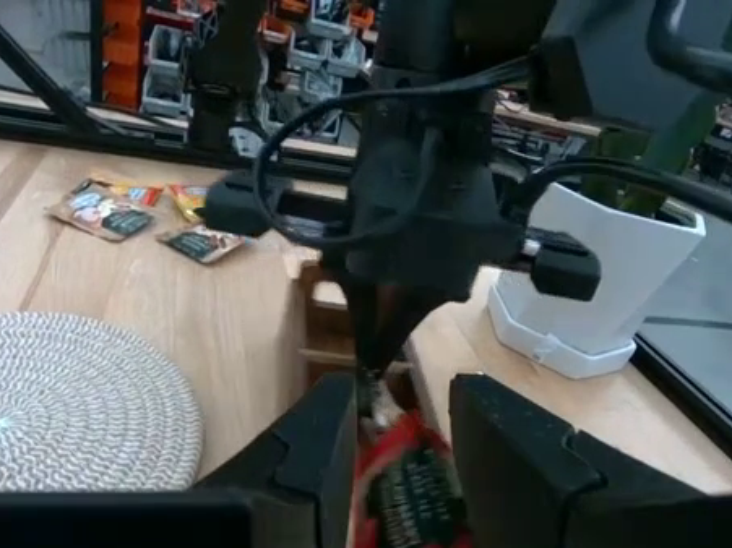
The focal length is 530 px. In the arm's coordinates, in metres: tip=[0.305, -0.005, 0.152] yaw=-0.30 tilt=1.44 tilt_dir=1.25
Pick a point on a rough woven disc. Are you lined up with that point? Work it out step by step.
Rough woven disc: pixel (4, 402)
Spot straight below the gripper: below the image
Offset right in the image: about -0.165 m
Offset up in the image: about 0.123 m
Image right, in the arm's axes = (cos(yaw), sin(yaw)) = (cos(-0.30), sin(-0.30)) = (0.955, -0.296)
Image up, in the arm's axes = (-sin(yaw), cos(yaw)) = (0.296, 0.955)
Move = offset right * image right + offset up * image up = -0.165 * (0.955, -0.296) + 0.123 * (0.296, 0.955) = (-0.121, 0.166) m
New position = tip + move = (0.305, -0.005) + (-0.121, 0.166) = (0.184, 0.161) m
Length of the move = sqrt((-0.121)^2 + 0.166^2) = 0.205 m
Lined up (within 0.02 m)? 0.205 >= 0.02, so no
